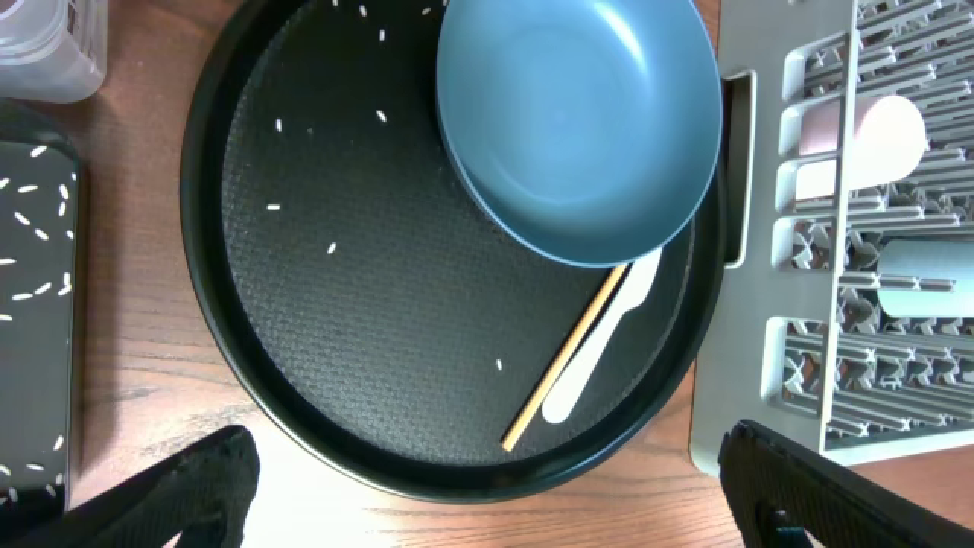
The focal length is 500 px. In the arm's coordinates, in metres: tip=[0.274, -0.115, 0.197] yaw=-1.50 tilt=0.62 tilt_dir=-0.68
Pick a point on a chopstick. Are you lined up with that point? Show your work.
Chopstick: at (556, 367)
Where the gripper would land, going straight down: (330, 327)
Gap right in the image ~ 0.146 m
Gap up in the image ~ -0.032 m
Image right, in the arm's axes = (cos(yaw), sin(yaw)) = (cos(-1.50), sin(-1.50)) = (0.071, -0.997)
Image up, in the arm's axes = (-sin(yaw), cos(yaw)) = (0.997, 0.071)
Move = gap right * image right + gap up * image up = 0.146 * (0.071, -0.997) + (-0.032) * (0.997, 0.071) = (-0.022, -0.148) m
Goal = tip + move = (0.274, -0.115) + (-0.022, -0.148) = (0.252, -0.263) m
Distance to move = sqrt((-0.022)**2 + (-0.148)**2) = 0.150 m
Lined up (within 0.02 m)? 0.150 >= 0.02, so no
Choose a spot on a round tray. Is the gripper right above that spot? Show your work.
Round tray: at (390, 318)
Where the gripper would land, going straight down: (330, 327)
Gap right in the image ~ 0.034 m
Gap up in the image ~ 0.004 m
Image right, in the arm's axes = (cos(yaw), sin(yaw)) = (cos(-1.50), sin(-1.50)) = (0.071, -0.997)
Image up, in the arm's axes = (-sin(yaw), cos(yaw)) = (0.997, 0.071)
Move = gap right * image right + gap up * image up = 0.034 * (0.071, -0.997) + 0.004 * (0.997, 0.071) = (0.006, -0.034) m
Goal = tip + move = (0.274, -0.115) + (0.006, -0.034) = (0.280, -0.149) m
Distance to move = sqrt(0.006**2 + (-0.034)**2) = 0.035 m
Lined up (within 0.02 m)? 0.035 >= 0.02, so no
